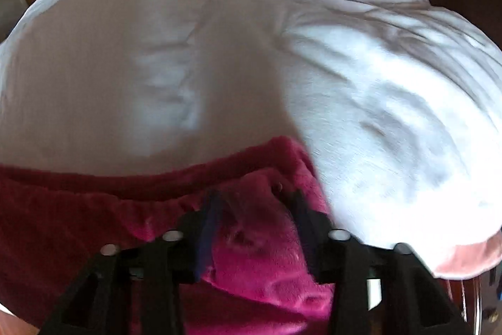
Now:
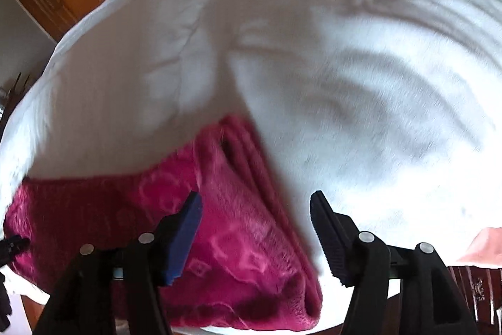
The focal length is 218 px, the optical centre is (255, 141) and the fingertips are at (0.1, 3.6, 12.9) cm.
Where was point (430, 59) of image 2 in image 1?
[447, 105]
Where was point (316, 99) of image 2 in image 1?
[364, 126]
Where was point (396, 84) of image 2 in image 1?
[424, 122]
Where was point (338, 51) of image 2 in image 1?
[379, 82]
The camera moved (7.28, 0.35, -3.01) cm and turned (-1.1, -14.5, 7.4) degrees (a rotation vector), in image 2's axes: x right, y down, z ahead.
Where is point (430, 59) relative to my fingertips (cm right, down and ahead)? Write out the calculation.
Same point in image 1: (447, 105)
Lens distortion: too large to triangulate
Depth ≈ 13.4 cm
Right of the camera ≈ 15.3 cm
Down from the camera ≈ -7.1 cm
Offset = (right, down, depth) - fingertips = (15.3, -7.1, 13.4) - (0.1, 3.6, 12.9) = (15.2, -10.7, 0.5) cm
Is that point where the fingertips would close? no
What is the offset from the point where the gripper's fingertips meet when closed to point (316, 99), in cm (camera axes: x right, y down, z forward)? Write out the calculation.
Same point in image 1: (364, 126)
Lens distortion: too large to triangulate
Depth ≈ 15.4 cm
Right of the camera ≈ 4.5 cm
Down from the camera ≈ -3.1 cm
Offset = (right, down, depth) - fingertips = (4.5, -3.1, 15.4) - (0.1, 3.6, 12.9) = (4.4, -6.7, 2.5) cm
Is that point where the fingertips would close? no
